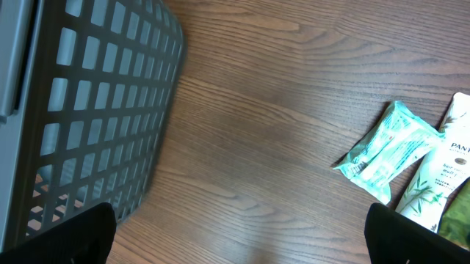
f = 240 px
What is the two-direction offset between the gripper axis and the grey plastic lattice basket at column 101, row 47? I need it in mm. Left by 113 millimeters / up by 49 millimeters
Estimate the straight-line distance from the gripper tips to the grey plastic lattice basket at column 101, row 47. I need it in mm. 186 millimeters
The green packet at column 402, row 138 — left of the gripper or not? No
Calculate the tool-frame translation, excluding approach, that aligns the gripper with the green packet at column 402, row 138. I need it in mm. Right by 215 millimeters / down by 68 millimeters
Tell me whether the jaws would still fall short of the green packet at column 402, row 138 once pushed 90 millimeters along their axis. Yes
